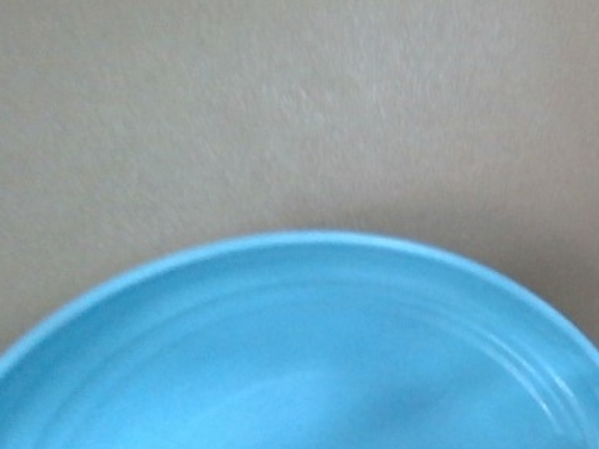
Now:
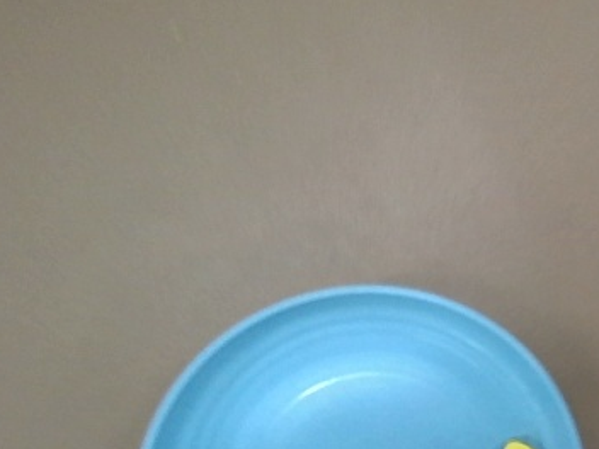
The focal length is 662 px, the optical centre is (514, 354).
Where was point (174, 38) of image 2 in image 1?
out of view
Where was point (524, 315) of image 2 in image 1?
[575, 274]
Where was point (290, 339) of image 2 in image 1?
[183, 317]
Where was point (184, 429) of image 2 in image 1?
out of view
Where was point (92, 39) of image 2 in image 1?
out of view
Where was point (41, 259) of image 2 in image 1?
out of view
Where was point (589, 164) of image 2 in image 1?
out of view
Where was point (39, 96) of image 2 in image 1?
out of view
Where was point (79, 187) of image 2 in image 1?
out of view
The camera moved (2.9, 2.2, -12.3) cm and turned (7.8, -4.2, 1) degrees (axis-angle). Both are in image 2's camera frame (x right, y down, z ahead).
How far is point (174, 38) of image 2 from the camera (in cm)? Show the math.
Same point in image 1: out of view, so can't triangulate
Depth by eye ≈ 29.1 cm
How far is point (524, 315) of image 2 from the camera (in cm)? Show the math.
Same point in image 1: (575, 274)
Lens distortion: small
Without the rotation = (575, 274) rotated by (-7.8, 4.2, -1) degrees = (623, 363)
Parallax in x = 623 - 524 = 99 px
Pixels from centre = 623 - 514 = 109 px
Depth = (focal length * move right - pixels from centre * move ahead) / parallax = (662 * 2.9 - 109 * (-12.3)) / 99 = (1919.8 - (-1340.7)) / 99 = 3260.5 / 99 = 32.9 cm
